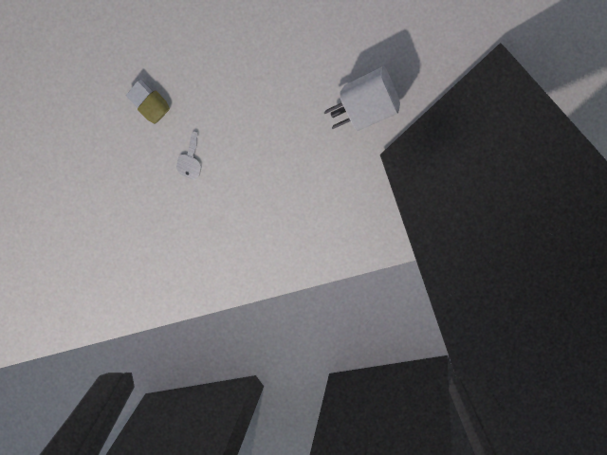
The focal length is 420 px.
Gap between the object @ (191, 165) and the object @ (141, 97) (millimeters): 27
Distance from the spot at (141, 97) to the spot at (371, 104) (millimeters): 196
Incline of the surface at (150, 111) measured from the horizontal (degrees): 2
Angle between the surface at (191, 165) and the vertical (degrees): 90
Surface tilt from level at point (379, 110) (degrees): 2
